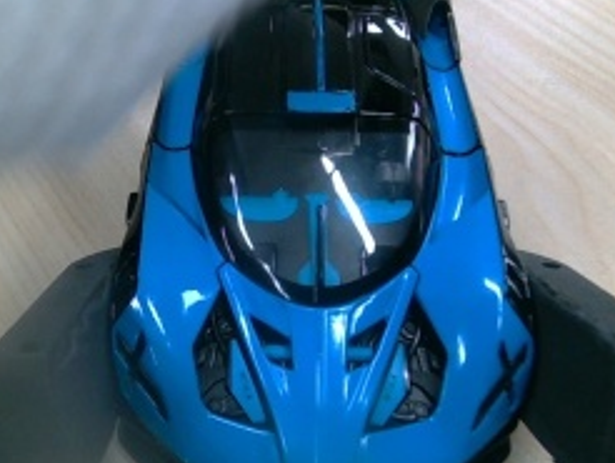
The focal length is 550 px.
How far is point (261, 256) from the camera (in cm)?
8.0
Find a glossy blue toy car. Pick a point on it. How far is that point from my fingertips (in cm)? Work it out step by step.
Where the fingertips would meet: pixel (304, 283), depth ≈ 11.2 cm
Glossy blue toy car: pixel (323, 354), depth ≈ 7.4 cm
Ahead = object depth - fingertip depth = 7.4 - 11.2 = -3.8 cm
Right of the fingertips ≈ 0.0 cm
Down from the fingertips ≈ 0.7 cm
Distance = √(ahead² + right² + down²) = √((-3.8)² + 0.0² + 0.7²) = 3.9 cm
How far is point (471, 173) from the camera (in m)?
0.087
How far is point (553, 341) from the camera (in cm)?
7.0
